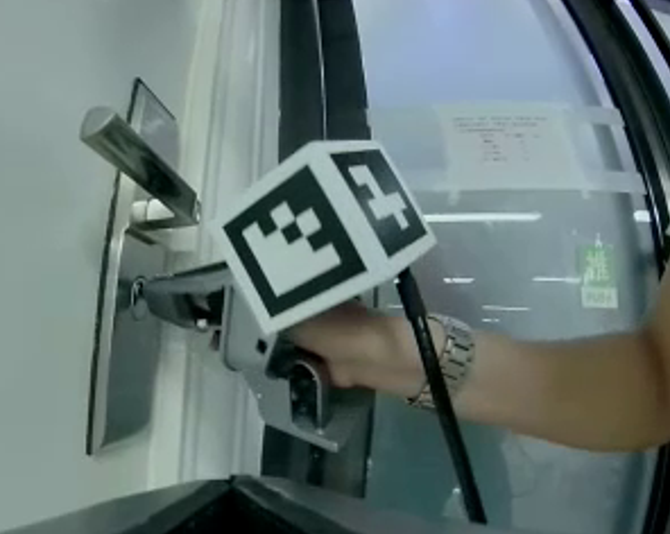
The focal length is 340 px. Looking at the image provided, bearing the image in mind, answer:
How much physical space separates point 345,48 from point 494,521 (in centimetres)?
117.5

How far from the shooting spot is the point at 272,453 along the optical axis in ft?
1.79

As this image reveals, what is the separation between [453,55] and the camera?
867 mm

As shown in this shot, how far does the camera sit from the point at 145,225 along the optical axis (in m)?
0.25

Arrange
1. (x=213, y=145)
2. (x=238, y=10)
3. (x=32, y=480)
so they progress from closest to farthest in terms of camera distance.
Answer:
(x=32, y=480)
(x=213, y=145)
(x=238, y=10)

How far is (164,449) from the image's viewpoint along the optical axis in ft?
0.86

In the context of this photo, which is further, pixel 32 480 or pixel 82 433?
pixel 82 433

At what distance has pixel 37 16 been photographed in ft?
0.49

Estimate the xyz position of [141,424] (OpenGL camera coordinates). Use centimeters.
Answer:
(-15.9, -13.5, -23.9)

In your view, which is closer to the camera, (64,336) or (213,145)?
(64,336)

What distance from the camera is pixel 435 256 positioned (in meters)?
0.74

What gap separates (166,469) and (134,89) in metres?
0.36

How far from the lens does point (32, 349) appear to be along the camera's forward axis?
5.80 inches

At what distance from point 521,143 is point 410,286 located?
0.79m

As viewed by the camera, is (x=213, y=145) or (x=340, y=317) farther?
(x=213, y=145)

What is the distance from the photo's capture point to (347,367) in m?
0.20

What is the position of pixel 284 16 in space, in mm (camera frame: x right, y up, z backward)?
(-97, 688, -853)

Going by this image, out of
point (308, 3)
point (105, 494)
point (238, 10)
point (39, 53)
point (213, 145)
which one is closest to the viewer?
point (39, 53)

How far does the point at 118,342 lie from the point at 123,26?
289 mm

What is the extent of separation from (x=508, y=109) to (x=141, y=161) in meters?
0.88

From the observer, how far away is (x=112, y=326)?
213 millimetres

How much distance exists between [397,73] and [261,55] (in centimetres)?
49.0

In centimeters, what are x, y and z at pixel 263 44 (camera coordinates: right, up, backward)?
(-9.5, 36.8, -51.6)
